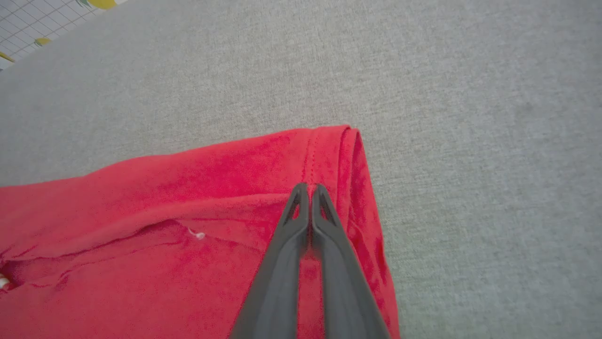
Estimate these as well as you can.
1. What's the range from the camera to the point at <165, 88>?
7.7 inches
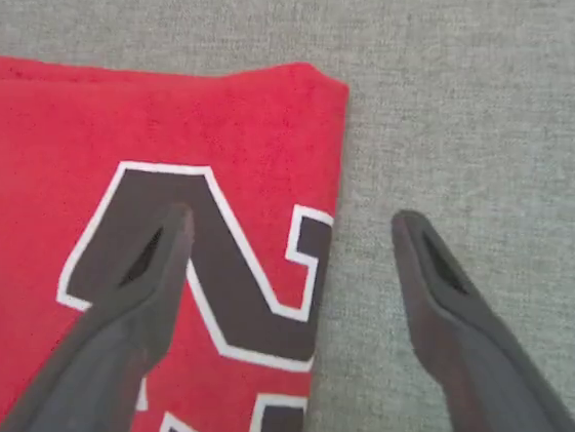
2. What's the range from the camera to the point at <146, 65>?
7.0 inches
